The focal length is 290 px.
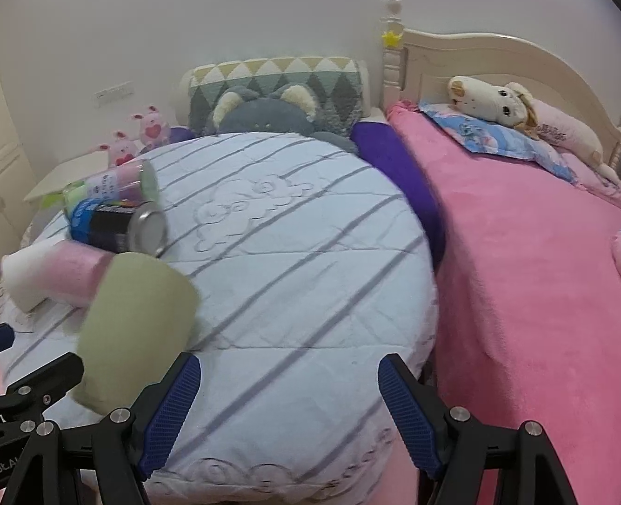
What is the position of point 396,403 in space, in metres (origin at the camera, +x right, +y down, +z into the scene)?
(0.032, 0.054, 0.091)

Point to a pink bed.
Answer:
(526, 267)

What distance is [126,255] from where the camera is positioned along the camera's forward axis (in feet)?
0.538

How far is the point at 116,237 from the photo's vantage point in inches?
8.75

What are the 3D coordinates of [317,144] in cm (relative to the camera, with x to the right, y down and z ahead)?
(1.3, -17.3, 44.1)

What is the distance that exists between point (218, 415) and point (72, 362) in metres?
0.098

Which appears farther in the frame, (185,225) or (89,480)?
(185,225)

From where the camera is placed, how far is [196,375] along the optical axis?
10.2cm

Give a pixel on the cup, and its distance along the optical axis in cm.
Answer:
(137, 323), 14.3 cm

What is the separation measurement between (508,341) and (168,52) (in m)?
1.494

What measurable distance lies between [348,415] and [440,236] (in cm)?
52.9

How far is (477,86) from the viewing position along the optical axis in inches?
32.29

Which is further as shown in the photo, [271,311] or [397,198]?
[397,198]

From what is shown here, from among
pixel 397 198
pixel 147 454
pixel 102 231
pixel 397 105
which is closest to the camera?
pixel 147 454

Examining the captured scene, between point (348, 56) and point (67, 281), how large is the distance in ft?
3.985

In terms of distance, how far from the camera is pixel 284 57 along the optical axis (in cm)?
98.5

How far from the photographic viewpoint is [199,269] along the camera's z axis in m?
0.252

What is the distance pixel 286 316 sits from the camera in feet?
0.697

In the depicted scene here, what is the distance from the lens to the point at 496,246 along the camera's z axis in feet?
1.660
